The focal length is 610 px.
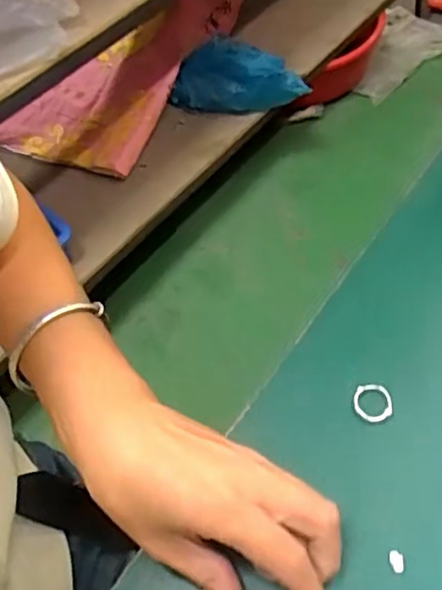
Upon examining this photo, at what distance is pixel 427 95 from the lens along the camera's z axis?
146.1cm

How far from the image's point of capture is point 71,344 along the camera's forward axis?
331 mm

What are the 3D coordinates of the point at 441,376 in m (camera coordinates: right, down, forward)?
(0.127, 0.045, 0.354)

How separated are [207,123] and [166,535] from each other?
1059 millimetres

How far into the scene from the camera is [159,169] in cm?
118.2

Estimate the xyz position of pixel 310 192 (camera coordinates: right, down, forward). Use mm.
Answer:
(208, -243, 1385)

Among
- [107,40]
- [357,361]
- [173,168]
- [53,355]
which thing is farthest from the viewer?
[173,168]

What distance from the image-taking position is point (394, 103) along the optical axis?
1.469m

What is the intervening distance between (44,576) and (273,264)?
3.126 ft

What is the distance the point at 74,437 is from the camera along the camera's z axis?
11.79 inches

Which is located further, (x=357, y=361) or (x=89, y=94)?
(x=89, y=94)

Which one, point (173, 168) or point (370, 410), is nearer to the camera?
point (370, 410)

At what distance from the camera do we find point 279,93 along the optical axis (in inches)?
46.73

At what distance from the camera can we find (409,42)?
5.075ft

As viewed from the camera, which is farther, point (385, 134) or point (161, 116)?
point (385, 134)

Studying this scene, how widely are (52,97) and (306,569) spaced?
1.266 meters

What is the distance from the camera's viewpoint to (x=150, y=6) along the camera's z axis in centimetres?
84.2

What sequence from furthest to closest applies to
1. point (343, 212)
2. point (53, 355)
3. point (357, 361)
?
1. point (343, 212)
2. point (357, 361)
3. point (53, 355)

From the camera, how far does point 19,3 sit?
81.8 centimetres

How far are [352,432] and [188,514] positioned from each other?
0.110 m

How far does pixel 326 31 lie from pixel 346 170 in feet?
1.098

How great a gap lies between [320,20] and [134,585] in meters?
1.336

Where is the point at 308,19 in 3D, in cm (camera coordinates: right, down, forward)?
(21.0, -66.3, 137.8)
